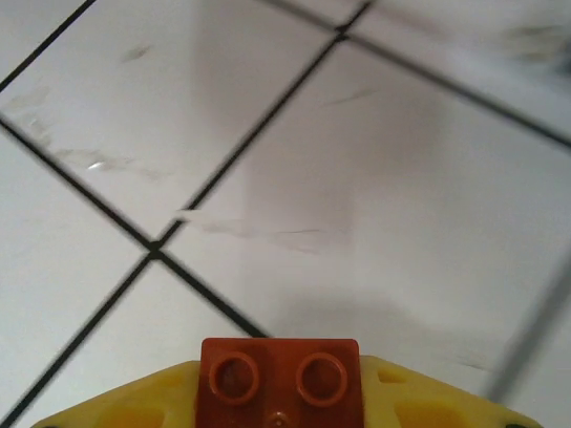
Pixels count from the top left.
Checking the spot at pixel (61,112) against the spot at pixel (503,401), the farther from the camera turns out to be the spot at pixel (61,112).
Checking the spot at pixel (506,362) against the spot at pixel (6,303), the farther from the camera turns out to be the spot at pixel (6,303).
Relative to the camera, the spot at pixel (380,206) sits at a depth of 12.6 cm.
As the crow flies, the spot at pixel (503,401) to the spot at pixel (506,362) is 1.0 cm.
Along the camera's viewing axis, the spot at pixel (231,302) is 12.0 cm out.
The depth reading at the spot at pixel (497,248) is 11.8 cm.
